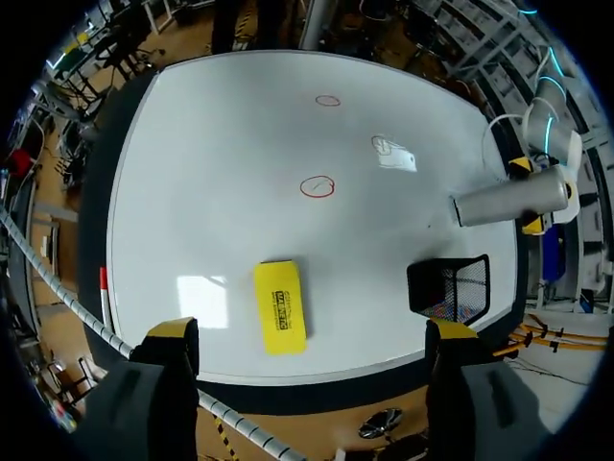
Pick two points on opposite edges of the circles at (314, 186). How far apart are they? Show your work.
True span ~ 4.5 cm
Edges: (299, 186), (334, 186)
Span in pixels = 334 - 299 = 35 px
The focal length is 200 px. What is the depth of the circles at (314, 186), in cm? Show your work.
Distance from the camera = focal length * true span / span in pixels = 200 * 4.5 / 35 = 25.7 cm
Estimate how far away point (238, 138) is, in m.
0.25
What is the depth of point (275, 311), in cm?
20.8
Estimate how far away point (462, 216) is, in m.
0.24
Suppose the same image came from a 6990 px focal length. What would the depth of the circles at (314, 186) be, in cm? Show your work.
Distance from the camera = focal length * true span / span in pixels = 6990 * 4.5 / 35 = 898.7 cm
